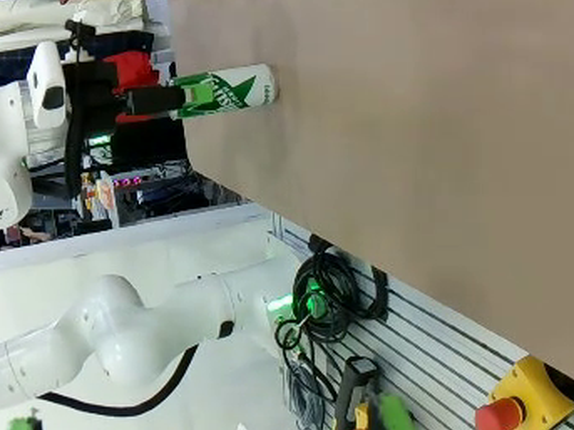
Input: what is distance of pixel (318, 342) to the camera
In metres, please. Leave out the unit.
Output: 1.040
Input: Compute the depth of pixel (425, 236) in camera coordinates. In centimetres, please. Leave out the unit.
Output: 53.1
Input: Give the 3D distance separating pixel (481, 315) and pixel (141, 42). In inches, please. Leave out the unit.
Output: 70.6
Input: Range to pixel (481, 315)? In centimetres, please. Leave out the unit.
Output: 47.8
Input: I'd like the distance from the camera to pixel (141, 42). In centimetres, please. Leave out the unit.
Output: 199.6
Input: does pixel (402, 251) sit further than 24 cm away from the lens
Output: Yes
